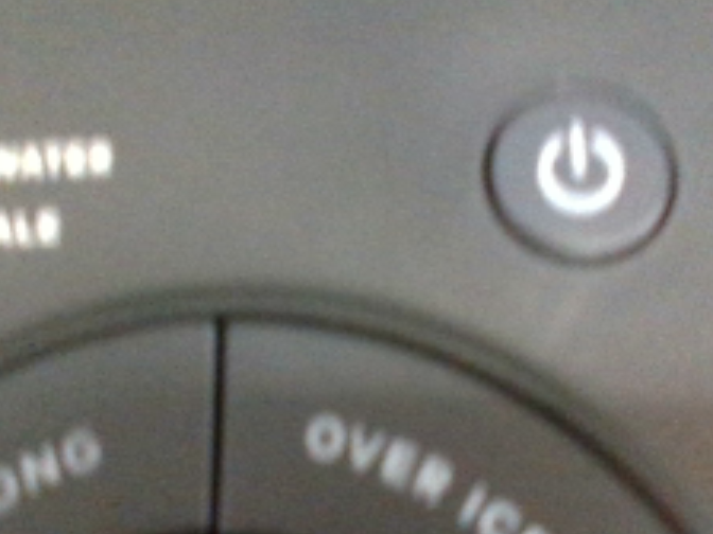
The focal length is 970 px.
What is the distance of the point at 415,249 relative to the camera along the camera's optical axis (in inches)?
2.50

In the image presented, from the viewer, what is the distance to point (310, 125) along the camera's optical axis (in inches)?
2.63

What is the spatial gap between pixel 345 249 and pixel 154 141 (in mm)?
15

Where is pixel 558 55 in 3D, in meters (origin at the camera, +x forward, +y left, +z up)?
(0.068, -0.014, 0.015)

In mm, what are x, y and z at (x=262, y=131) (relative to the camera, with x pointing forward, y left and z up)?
(67, 6, 9)

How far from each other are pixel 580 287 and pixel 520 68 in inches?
0.64

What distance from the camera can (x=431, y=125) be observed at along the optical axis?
67mm

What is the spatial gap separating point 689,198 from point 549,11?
17 millimetres

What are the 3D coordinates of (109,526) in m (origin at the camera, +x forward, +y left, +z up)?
(0.057, 0.014, -0.015)

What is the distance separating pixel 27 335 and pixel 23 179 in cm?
1.1

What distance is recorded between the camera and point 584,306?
62mm

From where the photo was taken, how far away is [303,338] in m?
0.060

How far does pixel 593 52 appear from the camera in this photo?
0.068 m

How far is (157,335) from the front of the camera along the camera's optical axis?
60 millimetres

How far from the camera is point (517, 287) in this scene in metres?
0.062

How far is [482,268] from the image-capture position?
0.206ft
